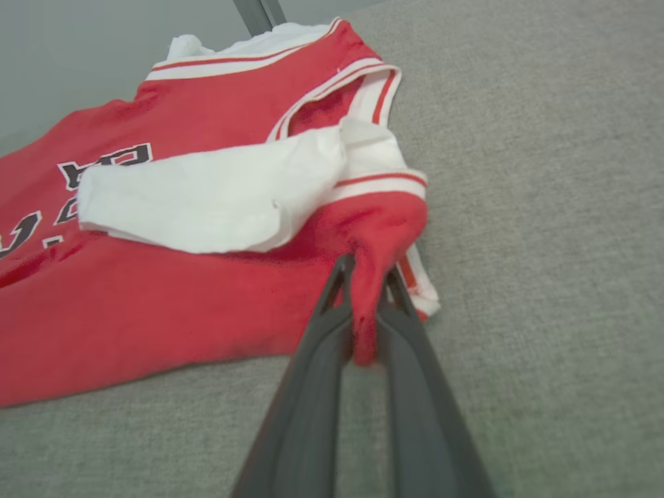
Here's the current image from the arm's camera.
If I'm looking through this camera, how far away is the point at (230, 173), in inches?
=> 5.6 inches or so.
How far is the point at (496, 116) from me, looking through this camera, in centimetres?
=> 14.3 centimetres or so.
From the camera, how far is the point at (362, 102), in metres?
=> Roughly 0.173 metres.
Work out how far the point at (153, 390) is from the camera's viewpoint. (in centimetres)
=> The point at (153, 390) sits about 12.5 centimetres away.
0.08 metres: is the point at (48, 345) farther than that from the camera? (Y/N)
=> Y
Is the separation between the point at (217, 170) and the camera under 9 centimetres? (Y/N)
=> N
